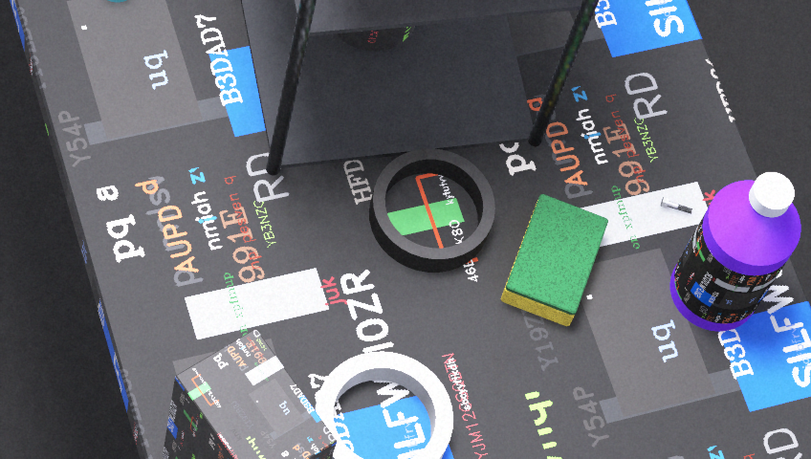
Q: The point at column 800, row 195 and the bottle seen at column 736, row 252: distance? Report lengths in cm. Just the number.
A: 94
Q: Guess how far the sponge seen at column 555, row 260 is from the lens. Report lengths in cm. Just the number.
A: 193
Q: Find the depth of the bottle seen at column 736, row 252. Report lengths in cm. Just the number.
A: 185
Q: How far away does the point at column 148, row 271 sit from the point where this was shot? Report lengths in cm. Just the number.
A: 191
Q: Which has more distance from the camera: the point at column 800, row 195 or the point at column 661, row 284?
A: point at column 800, row 195
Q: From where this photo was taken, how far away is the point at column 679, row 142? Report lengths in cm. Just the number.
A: 203
